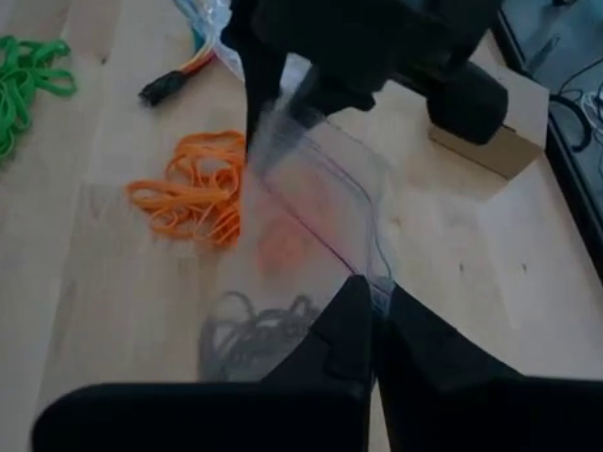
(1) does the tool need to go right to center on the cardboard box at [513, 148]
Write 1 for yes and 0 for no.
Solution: 1
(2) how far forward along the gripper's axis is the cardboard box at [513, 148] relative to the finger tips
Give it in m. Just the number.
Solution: 0.325
